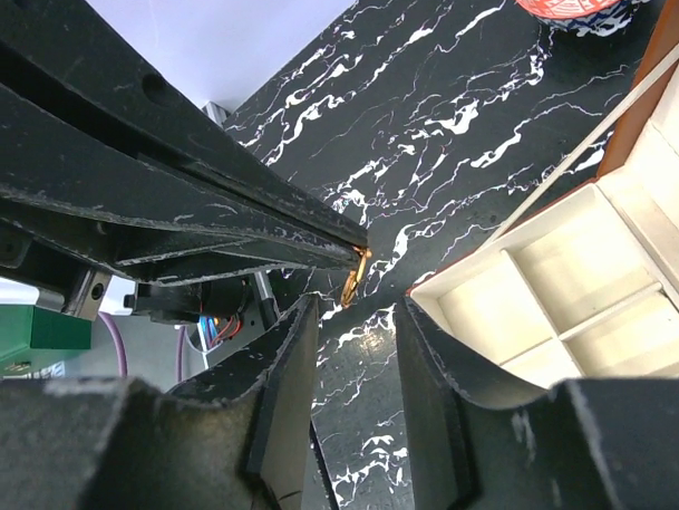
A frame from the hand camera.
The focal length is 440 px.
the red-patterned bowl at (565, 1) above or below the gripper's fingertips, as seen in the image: above
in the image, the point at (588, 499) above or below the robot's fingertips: below
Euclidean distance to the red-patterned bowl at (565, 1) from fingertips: 15.8 inches
